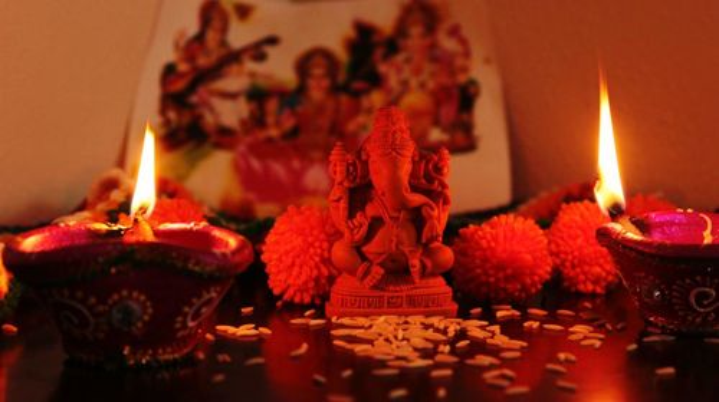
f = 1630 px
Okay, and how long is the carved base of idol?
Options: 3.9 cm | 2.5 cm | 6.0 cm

3.9 cm

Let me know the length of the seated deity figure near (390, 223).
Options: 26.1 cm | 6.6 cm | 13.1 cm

6.6 cm

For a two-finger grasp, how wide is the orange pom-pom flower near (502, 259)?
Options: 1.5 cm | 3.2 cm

3.2 cm

